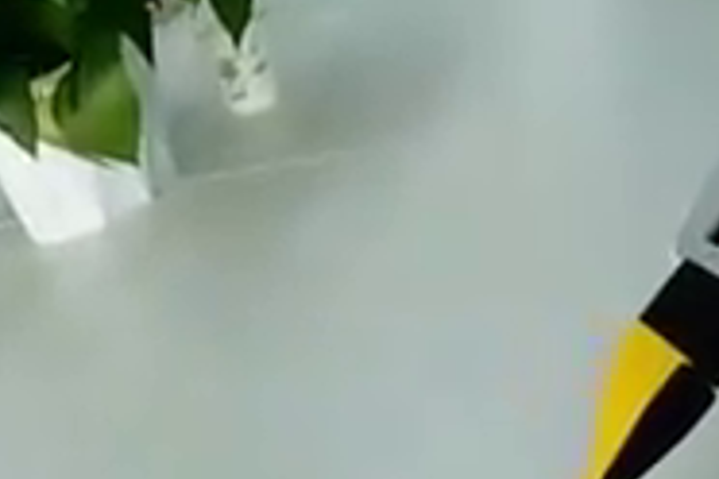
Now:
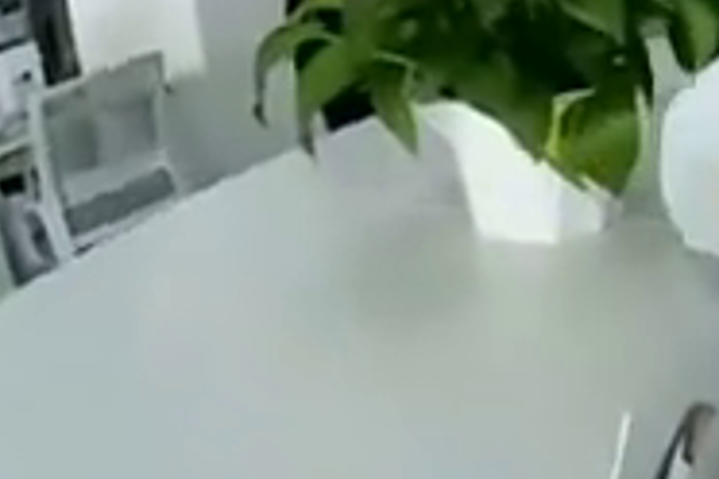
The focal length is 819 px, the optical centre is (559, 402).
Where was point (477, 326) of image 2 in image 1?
[16, 354]
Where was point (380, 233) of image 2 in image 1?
out of view
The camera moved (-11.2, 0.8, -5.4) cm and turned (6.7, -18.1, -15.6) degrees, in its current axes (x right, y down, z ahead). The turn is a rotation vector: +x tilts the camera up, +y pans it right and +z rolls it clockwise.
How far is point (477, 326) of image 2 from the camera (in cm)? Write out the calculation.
In image 1: (16, 354)
Lens distortion: too large to triangulate
Depth by eye ≈ 54.5 cm
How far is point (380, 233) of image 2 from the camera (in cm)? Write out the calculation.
In image 1: out of view, so can't triangulate
Depth by eye ≈ 72.9 cm
